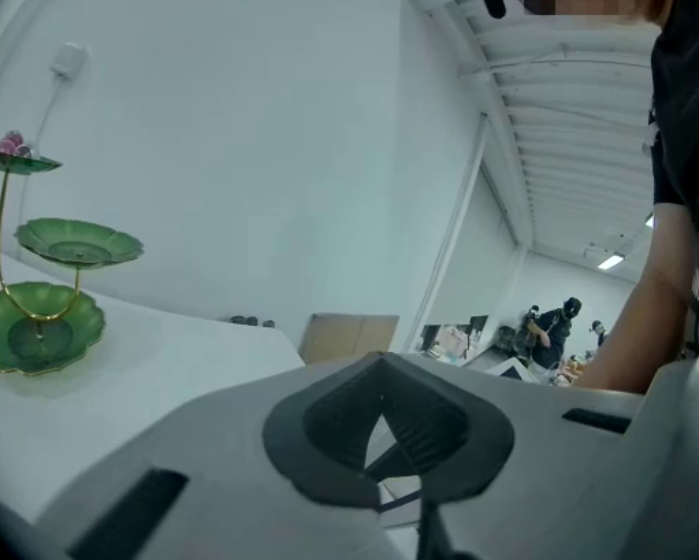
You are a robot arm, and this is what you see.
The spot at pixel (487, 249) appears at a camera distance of 242 centimeters.
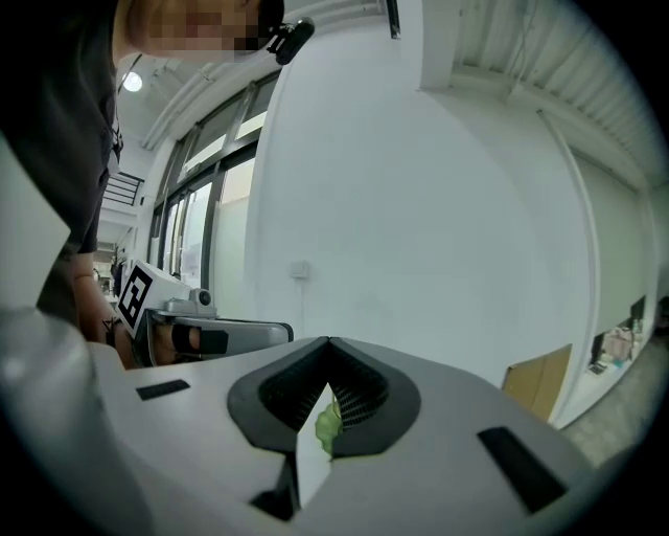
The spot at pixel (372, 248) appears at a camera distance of 69 centimeters.
